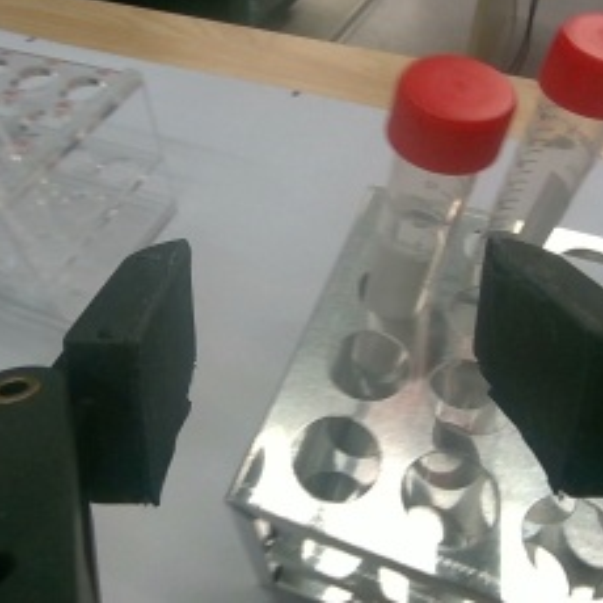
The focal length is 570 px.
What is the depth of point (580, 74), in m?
0.105
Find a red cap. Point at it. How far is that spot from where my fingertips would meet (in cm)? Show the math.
Where the fingertips would meet: pixel (340, 321), depth ~ 11.2 cm
Red cap: pixel (457, 98), depth ~ 9.5 cm
Ahead = object depth - fingertip depth = 9.5 - 11.2 = -1.7 cm
Right of the fingertips ~ 1.8 cm
Down from the fingertips ~ -3.8 cm
Distance = sqrt(ahead**2 + right**2 + down**2) = sqrt((-1.7)**2 + 1.8**2 + (-3.8)**2) = 4.5 cm
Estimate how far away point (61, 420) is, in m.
0.064
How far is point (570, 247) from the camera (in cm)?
15.3
